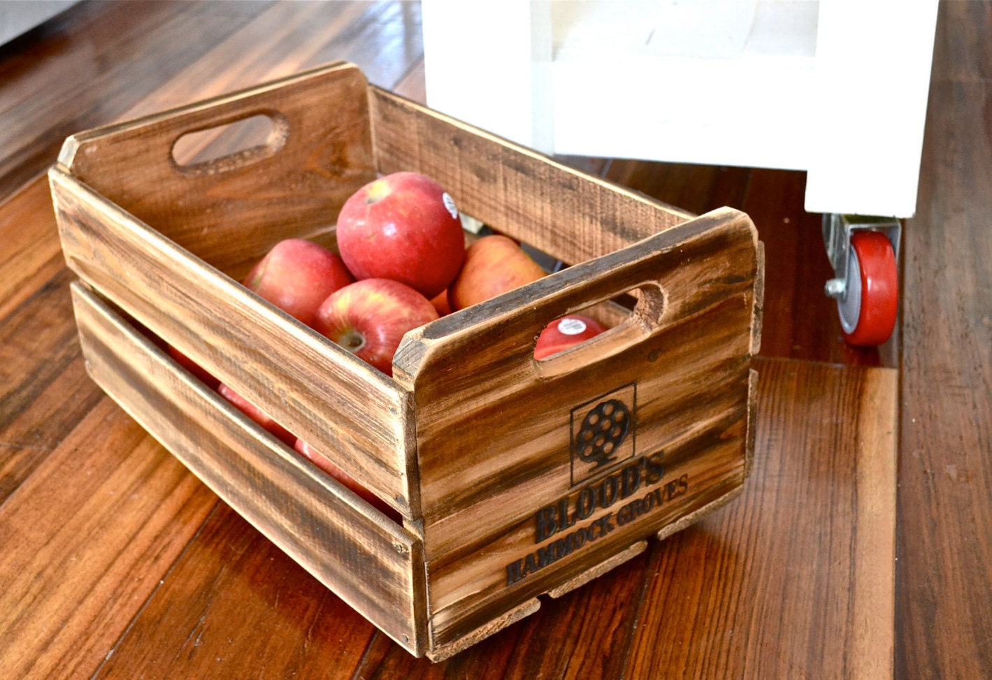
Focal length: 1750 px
Of the red apple located at (403, 233) and the crate handle cutout located at (613, 333), the camera is farther from the red apple.
Of the red caster wheel and the spot at (547, 395), the camera is farther from the red caster wheel.
Of the spot at (38, 353) and the spot at (267, 575), the camera is farther from the spot at (38, 353).
The camera sees the crate side panel located at (549, 414) at a depth of 0.99m.
From the red caster wheel located at (869, 291) to the crate handle cutout located at (613, 333) it is 0.35m.
The depth of the spot at (610, 430) is 1.03m.
The actual distance between the spot at (267, 575) and the red apple located at (403, 233) is close to 0.25m.
